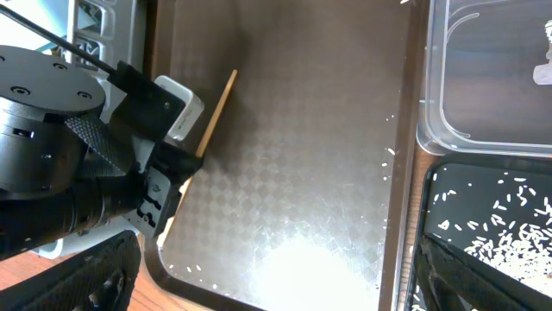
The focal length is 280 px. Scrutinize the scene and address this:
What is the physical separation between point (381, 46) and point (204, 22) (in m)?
0.205

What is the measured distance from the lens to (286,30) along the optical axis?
291 mm

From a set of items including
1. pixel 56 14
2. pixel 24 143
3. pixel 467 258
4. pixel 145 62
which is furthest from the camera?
pixel 145 62

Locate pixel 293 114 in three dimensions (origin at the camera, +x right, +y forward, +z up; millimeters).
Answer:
(21, 289, 41)

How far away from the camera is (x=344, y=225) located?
269mm

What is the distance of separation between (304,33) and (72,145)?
0.737 ft

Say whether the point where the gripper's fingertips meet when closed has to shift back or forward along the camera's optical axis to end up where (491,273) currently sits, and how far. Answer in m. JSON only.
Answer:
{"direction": "back", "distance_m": 0.028}

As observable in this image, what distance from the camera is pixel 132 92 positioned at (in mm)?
227

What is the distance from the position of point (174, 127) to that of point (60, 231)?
10.8 centimetres

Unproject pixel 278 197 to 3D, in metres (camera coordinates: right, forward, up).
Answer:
(0.005, 0.297, -0.046)

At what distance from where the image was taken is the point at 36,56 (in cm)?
16.8

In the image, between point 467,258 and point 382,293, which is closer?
point 467,258

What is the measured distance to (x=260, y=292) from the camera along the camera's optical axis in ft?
1.005

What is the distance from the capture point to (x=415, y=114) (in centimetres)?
24.2

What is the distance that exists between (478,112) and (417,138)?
49 millimetres

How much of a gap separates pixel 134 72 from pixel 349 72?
7.49 inches

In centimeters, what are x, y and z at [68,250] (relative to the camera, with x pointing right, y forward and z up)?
(-22.1, 29.9, -10.4)

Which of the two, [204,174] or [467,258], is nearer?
[467,258]

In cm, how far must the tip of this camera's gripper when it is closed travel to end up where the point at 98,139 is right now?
13.4

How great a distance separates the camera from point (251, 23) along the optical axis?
0.307m

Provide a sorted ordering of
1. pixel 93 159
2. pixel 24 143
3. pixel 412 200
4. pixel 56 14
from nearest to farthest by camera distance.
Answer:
1. pixel 24 143
2. pixel 93 159
3. pixel 412 200
4. pixel 56 14

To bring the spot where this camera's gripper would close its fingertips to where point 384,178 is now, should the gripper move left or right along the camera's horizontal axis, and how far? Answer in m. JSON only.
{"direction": "right", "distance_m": 0.101}

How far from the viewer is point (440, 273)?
81 mm

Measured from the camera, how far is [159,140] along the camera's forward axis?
219 millimetres

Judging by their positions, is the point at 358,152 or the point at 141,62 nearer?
the point at 358,152

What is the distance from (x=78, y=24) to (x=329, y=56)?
26.1cm

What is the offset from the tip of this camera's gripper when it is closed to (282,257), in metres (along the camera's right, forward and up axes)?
(0.010, 0.201, -0.074)
